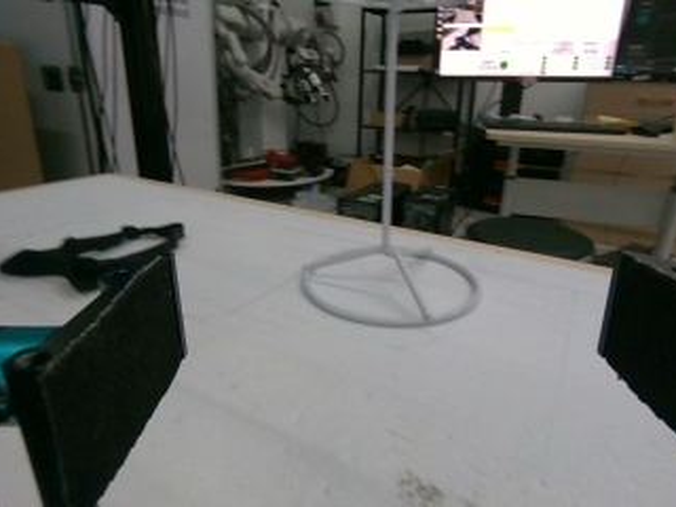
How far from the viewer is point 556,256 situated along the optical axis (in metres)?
1.044

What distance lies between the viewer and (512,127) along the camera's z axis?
4.864 ft

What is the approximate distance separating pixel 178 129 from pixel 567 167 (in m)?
2.014

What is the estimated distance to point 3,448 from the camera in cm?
19.8

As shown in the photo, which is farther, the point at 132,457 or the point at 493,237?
the point at 493,237

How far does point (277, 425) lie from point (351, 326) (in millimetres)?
98

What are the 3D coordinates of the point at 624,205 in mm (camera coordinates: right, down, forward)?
(1088, -181, 1721)

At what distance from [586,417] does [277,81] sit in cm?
311.8

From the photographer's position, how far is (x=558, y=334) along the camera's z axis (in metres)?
0.295

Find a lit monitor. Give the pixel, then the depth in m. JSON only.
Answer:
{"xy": [533, 36], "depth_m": 1.558}

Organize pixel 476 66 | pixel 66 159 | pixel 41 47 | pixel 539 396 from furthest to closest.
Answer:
1. pixel 66 159
2. pixel 41 47
3. pixel 476 66
4. pixel 539 396

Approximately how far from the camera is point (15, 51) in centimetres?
173.8

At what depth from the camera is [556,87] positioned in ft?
8.945

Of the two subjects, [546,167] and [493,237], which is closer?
[493,237]

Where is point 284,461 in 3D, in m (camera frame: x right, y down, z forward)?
(-0.023, 0.088, 0.195)

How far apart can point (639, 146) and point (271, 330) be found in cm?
135.1

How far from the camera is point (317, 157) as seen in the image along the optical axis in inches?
135.17

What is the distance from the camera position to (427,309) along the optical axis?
0.308m
